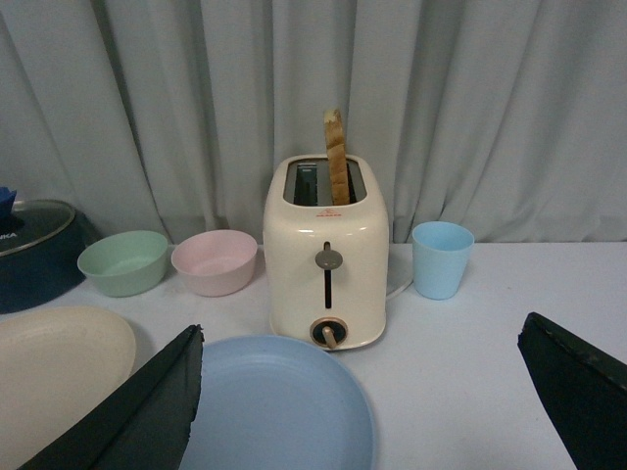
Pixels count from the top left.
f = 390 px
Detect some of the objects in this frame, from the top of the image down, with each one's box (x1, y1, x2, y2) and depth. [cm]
gray curtain: [0, 0, 627, 243], 50.5 cm
bread slice: [324, 109, 350, 206], 40.1 cm
cream toaster: [264, 154, 389, 350], 35.1 cm
dark blue pot: [0, 201, 85, 313], 49.6 cm
light blue cup: [412, 221, 474, 300], 46.6 cm
pink bowl: [171, 230, 258, 297], 59.1 cm
green bowl: [77, 230, 169, 297], 59.1 cm
beige plate: [0, 306, 135, 470], 42.6 cm
blue plate: [180, 336, 375, 470], 37.9 cm

